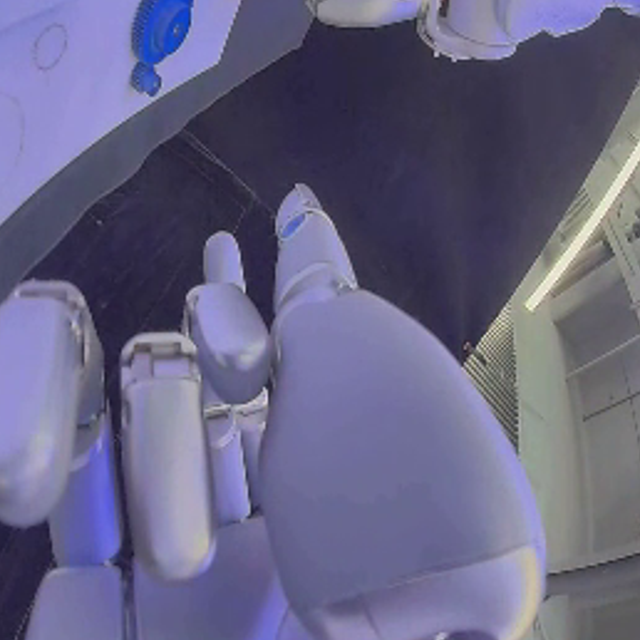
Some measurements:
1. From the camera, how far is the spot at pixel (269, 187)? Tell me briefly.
It's roughly 103.4 centimeters from the lens.
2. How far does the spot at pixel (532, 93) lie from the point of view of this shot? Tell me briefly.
Depth: 81.0 centimeters.
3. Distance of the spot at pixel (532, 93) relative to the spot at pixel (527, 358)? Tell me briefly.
I'd say 155.3 centimeters.
